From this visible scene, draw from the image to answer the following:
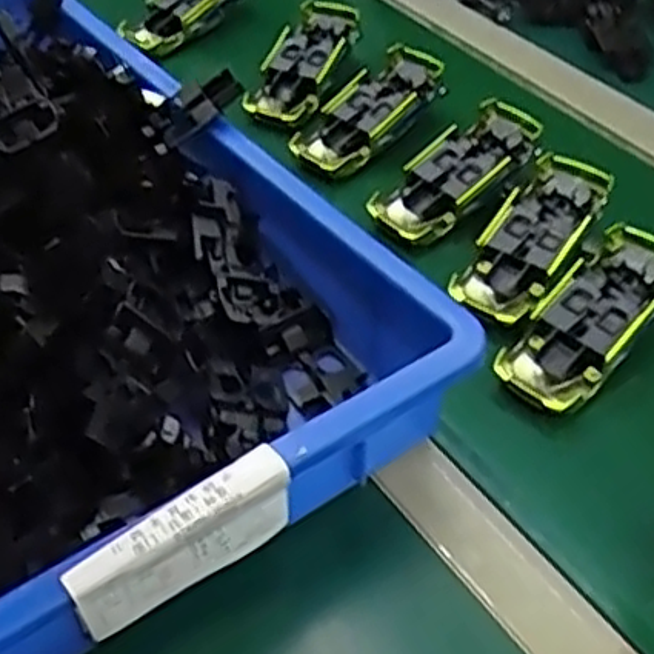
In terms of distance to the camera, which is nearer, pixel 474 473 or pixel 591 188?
pixel 474 473

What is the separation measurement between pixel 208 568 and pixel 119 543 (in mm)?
63

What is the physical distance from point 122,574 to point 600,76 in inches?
24.20

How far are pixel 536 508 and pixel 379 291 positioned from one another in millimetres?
149

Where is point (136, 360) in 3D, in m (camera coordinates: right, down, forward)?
(-0.101, 0.018, 0.488)

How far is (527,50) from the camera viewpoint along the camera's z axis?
0.818 m

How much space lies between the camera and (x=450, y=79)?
30.34 inches

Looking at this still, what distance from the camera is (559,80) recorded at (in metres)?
0.788

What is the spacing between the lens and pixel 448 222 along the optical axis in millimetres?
629

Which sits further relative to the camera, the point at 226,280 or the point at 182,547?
the point at 226,280

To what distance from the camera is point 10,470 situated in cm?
42.7

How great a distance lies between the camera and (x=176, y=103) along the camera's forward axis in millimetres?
596

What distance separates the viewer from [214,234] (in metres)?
0.550

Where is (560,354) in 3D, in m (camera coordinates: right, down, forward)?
(0.135, 0.016, 0.536)

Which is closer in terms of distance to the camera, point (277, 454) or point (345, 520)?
point (277, 454)

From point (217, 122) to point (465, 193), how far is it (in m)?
0.177

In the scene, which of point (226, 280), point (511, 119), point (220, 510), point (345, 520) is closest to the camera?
point (220, 510)

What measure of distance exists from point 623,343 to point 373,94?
0.293 m

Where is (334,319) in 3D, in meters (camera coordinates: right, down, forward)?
(0.004, -0.004, 0.543)

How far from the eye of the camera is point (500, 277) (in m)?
0.589

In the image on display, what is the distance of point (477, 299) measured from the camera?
0.591 meters

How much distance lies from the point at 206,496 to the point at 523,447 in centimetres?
20.2

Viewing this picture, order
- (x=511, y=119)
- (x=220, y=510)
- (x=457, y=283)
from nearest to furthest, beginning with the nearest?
1. (x=220, y=510)
2. (x=457, y=283)
3. (x=511, y=119)
